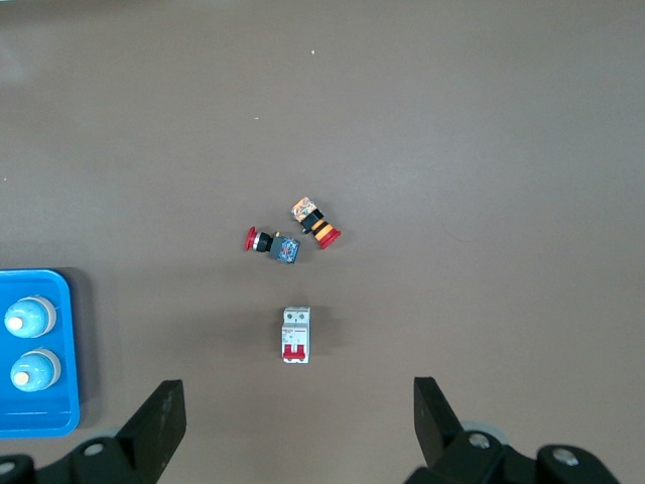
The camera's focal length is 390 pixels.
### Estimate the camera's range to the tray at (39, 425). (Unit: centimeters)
60.9 cm

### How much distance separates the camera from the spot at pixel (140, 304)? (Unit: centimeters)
61.3 cm

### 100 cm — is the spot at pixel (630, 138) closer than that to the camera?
yes

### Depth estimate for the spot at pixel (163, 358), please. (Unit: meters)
0.619 m

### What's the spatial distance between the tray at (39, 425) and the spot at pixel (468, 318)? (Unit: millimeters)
692 mm

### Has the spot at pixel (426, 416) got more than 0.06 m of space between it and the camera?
yes

